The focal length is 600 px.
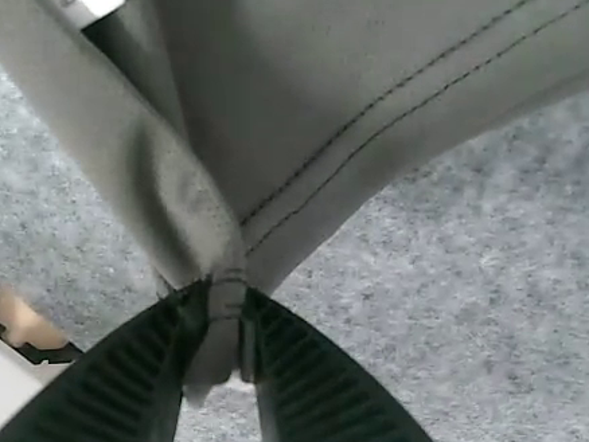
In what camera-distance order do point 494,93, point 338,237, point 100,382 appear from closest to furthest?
1. point 100,382
2. point 494,93
3. point 338,237

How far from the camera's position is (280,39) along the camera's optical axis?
0.447ft

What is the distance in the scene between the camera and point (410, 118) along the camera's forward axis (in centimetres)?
14.1

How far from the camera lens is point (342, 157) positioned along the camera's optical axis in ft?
0.486

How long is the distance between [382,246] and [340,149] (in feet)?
0.151

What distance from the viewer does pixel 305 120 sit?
0.145 meters

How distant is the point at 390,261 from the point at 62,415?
0.117 m

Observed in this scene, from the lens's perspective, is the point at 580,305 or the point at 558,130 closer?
the point at 558,130

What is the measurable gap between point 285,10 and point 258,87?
1.9cm

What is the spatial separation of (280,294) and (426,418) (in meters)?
0.075

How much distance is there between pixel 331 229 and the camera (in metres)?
0.166

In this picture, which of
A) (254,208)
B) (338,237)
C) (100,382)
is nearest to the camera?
(100,382)

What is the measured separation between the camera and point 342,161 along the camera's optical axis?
148 millimetres

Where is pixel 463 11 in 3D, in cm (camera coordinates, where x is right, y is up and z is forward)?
(3.6, 4.4, 12.9)

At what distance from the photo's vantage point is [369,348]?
20.9cm

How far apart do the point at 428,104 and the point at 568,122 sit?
3.9cm

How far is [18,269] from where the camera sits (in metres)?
0.215

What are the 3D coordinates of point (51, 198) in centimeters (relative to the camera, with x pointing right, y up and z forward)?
(-7.8, 0.7, 19.3)

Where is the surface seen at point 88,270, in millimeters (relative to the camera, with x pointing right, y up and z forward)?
(-72, -17, 209)

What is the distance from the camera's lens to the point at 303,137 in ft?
0.484

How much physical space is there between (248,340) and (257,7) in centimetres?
7.2

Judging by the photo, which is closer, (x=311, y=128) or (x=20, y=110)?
(x=311, y=128)

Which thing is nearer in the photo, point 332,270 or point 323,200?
point 323,200
